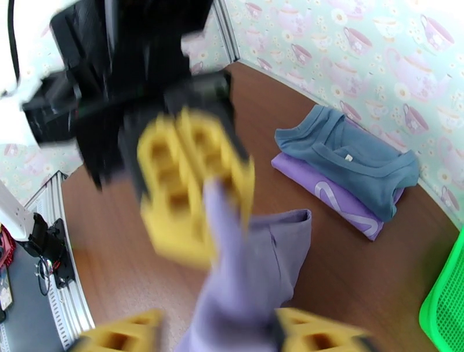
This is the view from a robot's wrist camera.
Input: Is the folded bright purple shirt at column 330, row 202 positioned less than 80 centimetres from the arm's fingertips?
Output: yep
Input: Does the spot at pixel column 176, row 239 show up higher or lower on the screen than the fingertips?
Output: In the image, the spot at pixel column 176, row 239 appears higher than the fingertips.
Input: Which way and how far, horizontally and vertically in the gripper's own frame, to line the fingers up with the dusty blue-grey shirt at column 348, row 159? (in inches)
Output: The alignment correction needed for the dusty blue-grey shirt at column 348, row 159 in the tool frame is 8.1 inches right and 1.6 inches down.
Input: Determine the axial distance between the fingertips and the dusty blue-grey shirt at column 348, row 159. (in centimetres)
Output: 30.4 centimetres more.
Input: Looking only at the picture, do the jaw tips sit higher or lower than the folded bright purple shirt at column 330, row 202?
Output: The jaw tips are lower in the picture.
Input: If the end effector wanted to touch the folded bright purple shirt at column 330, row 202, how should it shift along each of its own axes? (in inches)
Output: In the gripper frame, the offset from the fingertips to the folded bright purple shirt at column 330, row 202 is 6.8 inches right, 4.3 inches down and 11.0 inches forward.
